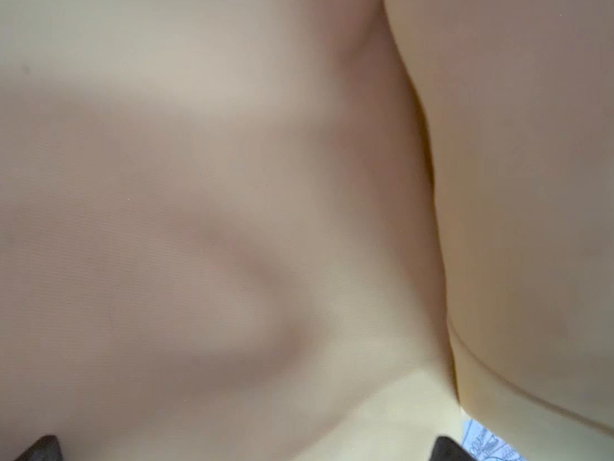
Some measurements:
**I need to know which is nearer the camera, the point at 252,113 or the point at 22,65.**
the point at 22,65

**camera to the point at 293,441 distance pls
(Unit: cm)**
13.4 cm

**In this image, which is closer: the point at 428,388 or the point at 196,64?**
the point at 196,64

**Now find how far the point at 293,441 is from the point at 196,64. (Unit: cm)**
12.1 cm

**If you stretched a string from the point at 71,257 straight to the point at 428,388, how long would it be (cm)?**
15.1 cm

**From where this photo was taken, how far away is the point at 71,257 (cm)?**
9.7 cm

